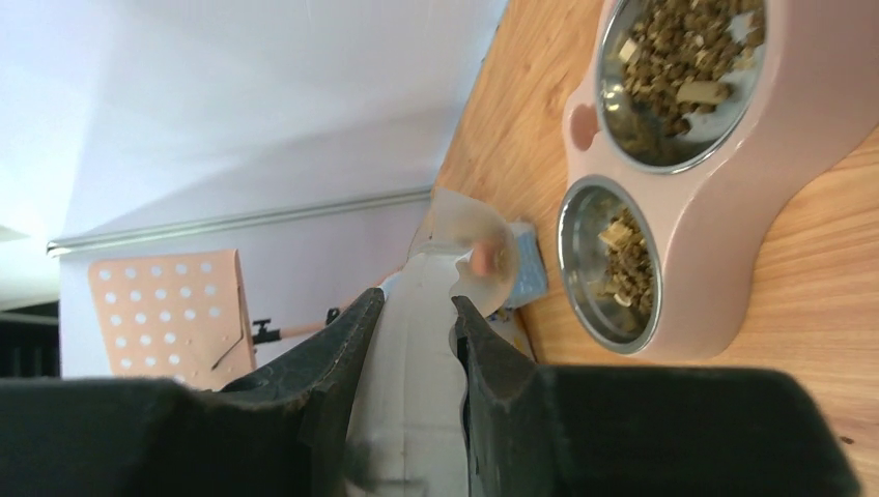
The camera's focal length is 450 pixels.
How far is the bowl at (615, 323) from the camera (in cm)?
32.3
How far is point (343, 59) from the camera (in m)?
0.62
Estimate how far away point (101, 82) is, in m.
0.58
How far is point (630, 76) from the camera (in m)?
0.29
